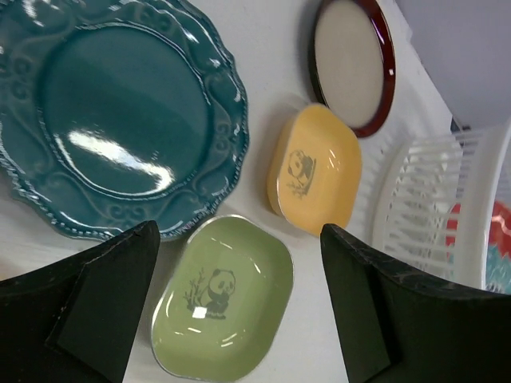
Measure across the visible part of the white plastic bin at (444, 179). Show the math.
Actual size ≈ 16.0 cm
Opposite edges: (388, 172), (492, 204)
Apparent size = √((492 − 388)² + (204 − 172)²) = 109 px
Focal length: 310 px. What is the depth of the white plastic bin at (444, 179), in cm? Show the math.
Depth = focal length × actual size ÷ apparent size = 310 × 16.0 ÷ 109 = 45.5 cm
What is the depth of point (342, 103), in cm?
43.5
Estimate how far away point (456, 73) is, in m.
0.667
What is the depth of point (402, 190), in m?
0.494
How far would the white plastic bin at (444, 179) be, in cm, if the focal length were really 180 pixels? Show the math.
Depth = focal length × actual size ÷ apparent size = 180 × 16.0 ÷ 109 = 26.4 cm
